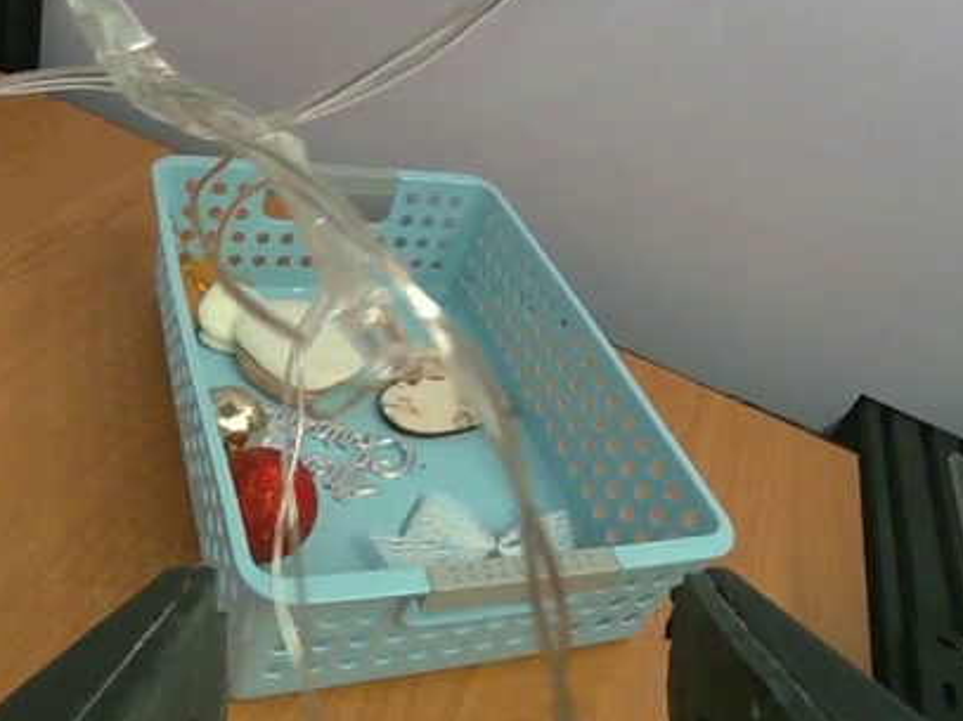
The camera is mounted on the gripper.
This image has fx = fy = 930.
[request] Where's the red ball at pixel (259, 466) relative to the claw, left or right?
[reply] Left.
[request] What advance is still needed to bring the fingertips level with the light blue basket at pixel (611, 466)? Say it as you would aloud.
[reply] Thirty-one centimetres.
[request] What's the lateral misalignment of the light blue basket at pixel (611, 466) relative to the jaws? Say it as you would aloud.
[reply] Right: eight centimetres.
